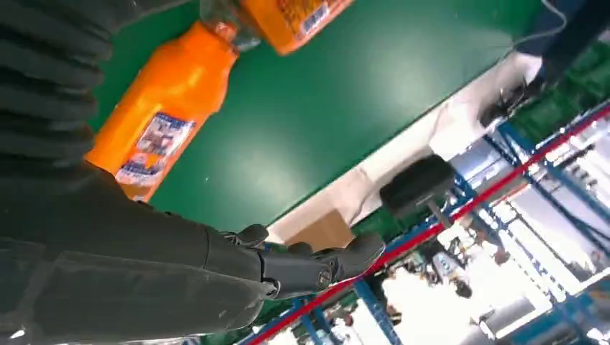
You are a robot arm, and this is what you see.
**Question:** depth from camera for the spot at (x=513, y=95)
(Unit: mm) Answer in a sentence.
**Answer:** Measured from the camera, the spot at (x=513, y=95) is 887 millimetres away.

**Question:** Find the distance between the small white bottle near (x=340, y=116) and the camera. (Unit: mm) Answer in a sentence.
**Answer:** There isn't a small white bottle in this view.

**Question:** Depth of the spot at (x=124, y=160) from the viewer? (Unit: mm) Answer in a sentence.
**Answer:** The z-distance from the camera to the spot at (x=124, y=160) is 302 millimetres.

